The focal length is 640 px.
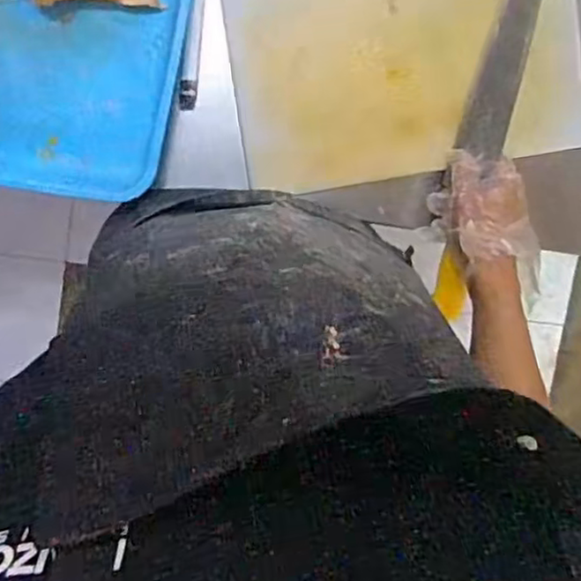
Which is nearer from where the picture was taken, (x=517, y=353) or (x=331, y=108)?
(x=517, y=353)

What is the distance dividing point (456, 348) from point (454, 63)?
299 millimetres

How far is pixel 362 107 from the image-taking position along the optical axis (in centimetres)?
61.6

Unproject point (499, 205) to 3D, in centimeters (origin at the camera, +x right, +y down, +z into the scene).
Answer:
(18.7, -7.9, 57.6)

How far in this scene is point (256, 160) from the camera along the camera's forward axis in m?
0.616

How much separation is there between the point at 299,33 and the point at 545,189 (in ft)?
1.039

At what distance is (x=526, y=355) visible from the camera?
557 millimetres

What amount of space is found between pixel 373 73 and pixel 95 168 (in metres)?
0.284

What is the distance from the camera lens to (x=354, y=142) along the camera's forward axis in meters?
0.621

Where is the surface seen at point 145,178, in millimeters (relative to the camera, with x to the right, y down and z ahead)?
(-131, -103, 567)

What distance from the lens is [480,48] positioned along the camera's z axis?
606 millimetres

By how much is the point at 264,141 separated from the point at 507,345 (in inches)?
11.23

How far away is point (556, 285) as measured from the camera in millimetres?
1535

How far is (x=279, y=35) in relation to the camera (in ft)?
1.918

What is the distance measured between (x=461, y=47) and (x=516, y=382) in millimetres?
319

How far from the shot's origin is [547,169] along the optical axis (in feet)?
2.229

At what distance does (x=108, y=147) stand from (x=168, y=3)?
0.477 feet

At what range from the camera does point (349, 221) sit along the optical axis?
0.589 metres

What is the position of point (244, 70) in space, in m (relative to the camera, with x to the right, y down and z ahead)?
(-0.044, -0.214, 0.592)
